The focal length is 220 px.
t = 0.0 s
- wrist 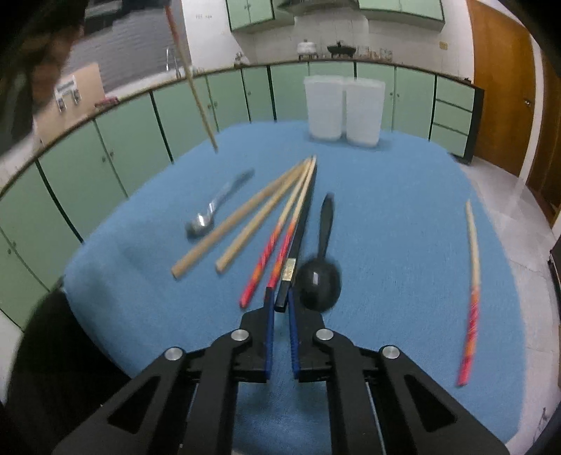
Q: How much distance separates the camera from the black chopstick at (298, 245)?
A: I'd say 17.6 cm.
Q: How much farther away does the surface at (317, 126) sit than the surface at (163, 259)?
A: Around 19.3 cm, I think.
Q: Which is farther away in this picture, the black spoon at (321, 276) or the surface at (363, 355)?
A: Looks like the black spoon at (321, 276).
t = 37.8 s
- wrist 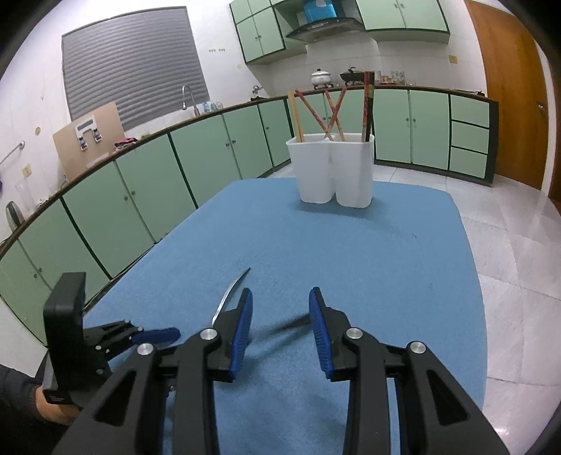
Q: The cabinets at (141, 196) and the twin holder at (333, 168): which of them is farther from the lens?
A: The more distant is the cabinets.
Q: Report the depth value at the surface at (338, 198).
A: I'd estimate 39.1 cm.
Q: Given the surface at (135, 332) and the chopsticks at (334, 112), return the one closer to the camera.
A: It looks like the surface at (135, 332) is nearer.
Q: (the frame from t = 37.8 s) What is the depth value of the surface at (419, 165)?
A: It's 161.9 cm away.
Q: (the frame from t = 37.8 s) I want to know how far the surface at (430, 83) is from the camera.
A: Its depth is about 136.2 cm.
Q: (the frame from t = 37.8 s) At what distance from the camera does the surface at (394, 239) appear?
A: Its depth is about 29.0 cm.
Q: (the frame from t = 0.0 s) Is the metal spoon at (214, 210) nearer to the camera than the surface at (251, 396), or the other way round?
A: That's the surface at (251, 396).
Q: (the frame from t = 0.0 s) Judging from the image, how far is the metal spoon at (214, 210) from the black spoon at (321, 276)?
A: 15.5 cm or so.
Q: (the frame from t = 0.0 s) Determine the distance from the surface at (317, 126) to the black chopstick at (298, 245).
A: It's about 31.6 cm.
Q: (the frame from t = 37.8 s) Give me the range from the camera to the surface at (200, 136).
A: 147.5 cm or so.
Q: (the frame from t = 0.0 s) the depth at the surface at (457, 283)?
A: 13.2 cm from the camera.
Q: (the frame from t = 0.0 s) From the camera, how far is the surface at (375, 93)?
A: The camera is 28.7 cm from the surface at (375, 93).
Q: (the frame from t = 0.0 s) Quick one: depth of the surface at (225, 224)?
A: About 21.3 cm from the camera.
